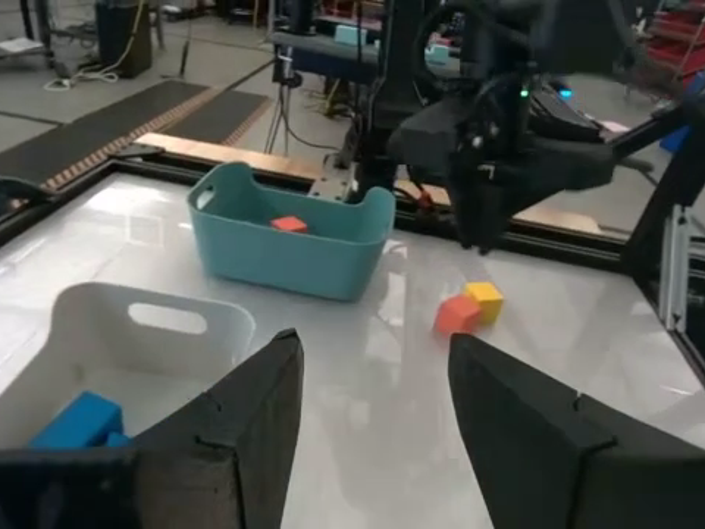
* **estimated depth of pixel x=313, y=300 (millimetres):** 507
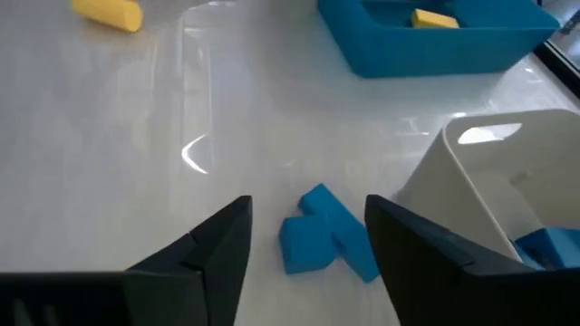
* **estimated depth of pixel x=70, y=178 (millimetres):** 213
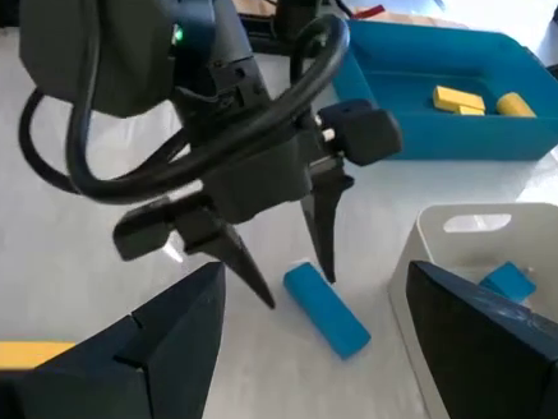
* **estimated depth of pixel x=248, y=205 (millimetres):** 189
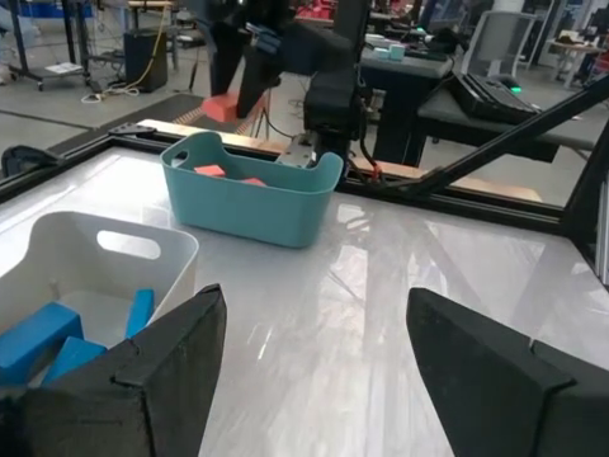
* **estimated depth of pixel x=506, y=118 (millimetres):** 901
